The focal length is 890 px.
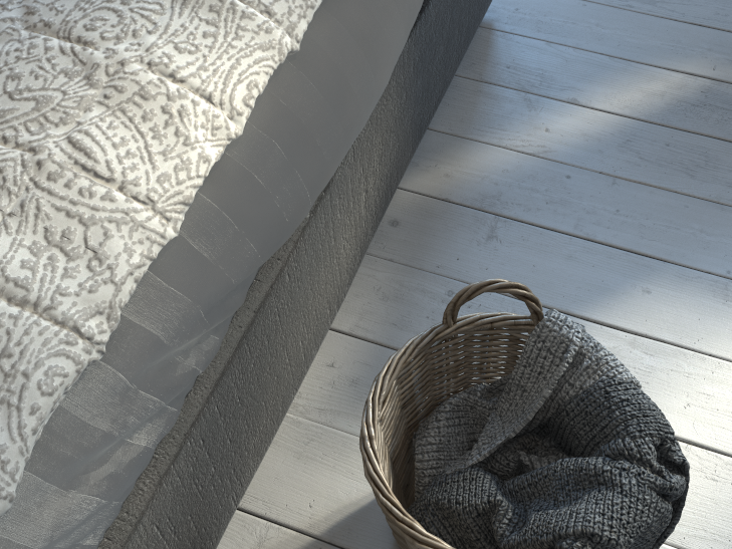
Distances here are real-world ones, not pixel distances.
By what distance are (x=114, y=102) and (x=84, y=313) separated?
227 millimetres

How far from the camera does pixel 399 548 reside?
120cm

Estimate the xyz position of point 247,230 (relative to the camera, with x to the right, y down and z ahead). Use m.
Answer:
(-0.12, -0.05, 0.94)

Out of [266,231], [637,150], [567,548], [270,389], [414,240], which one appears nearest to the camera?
[567,548]

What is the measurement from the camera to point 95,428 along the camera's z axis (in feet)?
2.63

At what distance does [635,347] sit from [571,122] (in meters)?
0.50

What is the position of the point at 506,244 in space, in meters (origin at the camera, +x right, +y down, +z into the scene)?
(0.24, -0.05, 1.50)

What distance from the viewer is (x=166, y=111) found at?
89 centimetres

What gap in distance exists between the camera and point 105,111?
2.87ft

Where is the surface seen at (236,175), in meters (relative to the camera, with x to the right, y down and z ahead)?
(-0.14, -0.10, 0.94)

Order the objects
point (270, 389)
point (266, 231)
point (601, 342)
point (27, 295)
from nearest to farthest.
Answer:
point (27, 295)
point (266, 231)
point (270, 389)
point (601, 342)

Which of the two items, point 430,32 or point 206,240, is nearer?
point 206,240

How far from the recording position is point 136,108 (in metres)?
0.88

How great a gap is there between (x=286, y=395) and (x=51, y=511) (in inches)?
20.3

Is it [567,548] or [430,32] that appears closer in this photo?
[567,548]

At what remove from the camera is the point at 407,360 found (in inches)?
41.1

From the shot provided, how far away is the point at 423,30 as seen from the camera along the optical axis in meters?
1.40

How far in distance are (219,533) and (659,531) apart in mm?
549

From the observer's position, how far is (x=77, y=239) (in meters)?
0.80

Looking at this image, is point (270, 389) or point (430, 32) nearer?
point (270, 389)

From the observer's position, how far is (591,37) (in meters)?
1.80

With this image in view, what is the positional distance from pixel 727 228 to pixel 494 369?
0.61 metres

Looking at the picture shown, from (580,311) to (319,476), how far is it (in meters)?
0.49
